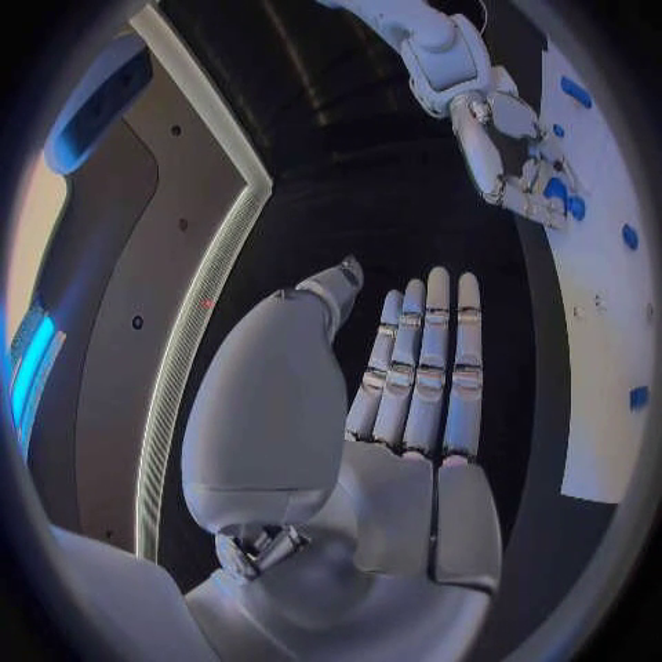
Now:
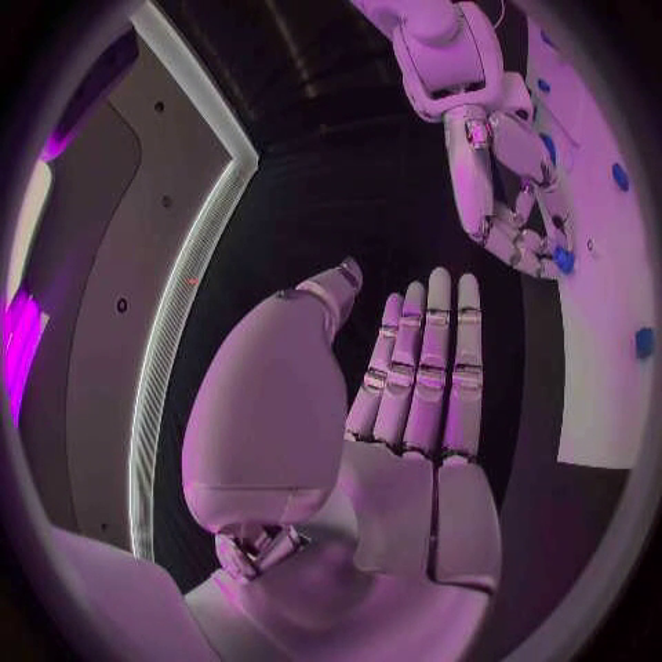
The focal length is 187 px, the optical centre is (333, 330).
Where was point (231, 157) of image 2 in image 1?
[245, 183]
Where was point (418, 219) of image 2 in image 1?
[430, 248]
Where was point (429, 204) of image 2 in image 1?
[440, 233]
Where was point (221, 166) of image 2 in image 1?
[236, 191]
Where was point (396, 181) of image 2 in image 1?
[407, 209]
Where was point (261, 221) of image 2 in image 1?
[275, 247]
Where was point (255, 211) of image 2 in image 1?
[270, 237]
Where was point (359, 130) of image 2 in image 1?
[369, 157]
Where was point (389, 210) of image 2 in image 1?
[401, 239]
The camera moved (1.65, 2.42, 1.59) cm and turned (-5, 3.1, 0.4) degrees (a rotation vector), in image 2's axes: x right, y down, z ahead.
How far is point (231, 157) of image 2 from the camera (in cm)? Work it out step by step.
In image 1: (245, 183)
Lens distortion: too large to triangulate
Depth by eye: about 101.9 cm
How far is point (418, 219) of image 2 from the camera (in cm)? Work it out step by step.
In image 1: (430, 248)
Lens distortion: too large to triangulate
Depth by eye: about 62.2 cm
